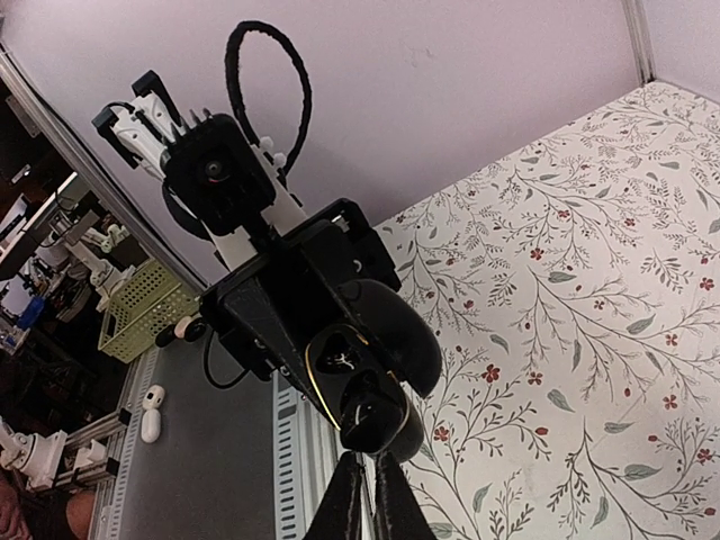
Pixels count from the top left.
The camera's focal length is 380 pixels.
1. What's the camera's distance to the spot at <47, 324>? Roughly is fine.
2.61 metres.
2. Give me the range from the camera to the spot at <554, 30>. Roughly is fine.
0.53 metres.
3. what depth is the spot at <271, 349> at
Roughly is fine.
0.15 metres.
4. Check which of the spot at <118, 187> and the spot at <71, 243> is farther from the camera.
The spot at <71, 243>.
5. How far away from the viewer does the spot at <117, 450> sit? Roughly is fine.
0.57 metres.
